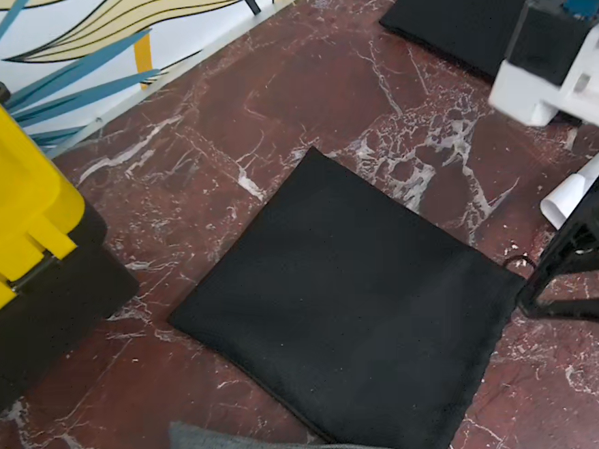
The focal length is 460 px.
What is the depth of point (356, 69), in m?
0.511
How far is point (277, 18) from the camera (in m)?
0.540
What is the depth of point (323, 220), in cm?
43.2
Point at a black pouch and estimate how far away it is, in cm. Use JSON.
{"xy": [351, 307], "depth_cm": 40.5}
